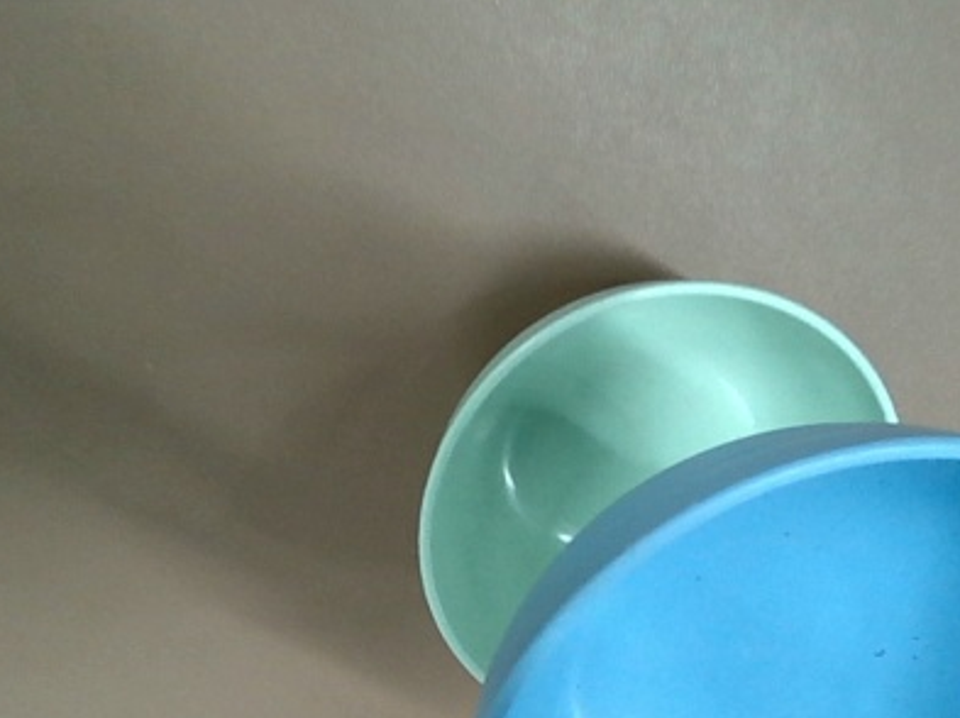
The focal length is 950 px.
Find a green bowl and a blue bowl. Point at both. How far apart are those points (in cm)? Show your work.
Green bowl: at (646, 374), depth ≈ 27.8 cm
Blue bowl: at (868, 692), depth ≈ 20.1 cm
Gap across the image ≈ 8.5 cm
Depth gap = 27.8 - 20.1 = 7.7 cm
Total distance = sqrt(gap across the image^2 + depth gap^2) = sqrt(8.5^2 + 7.7^2) = 11.5 cm
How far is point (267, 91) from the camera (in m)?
0.24
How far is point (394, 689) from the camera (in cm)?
32.4
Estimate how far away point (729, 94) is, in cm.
26.3
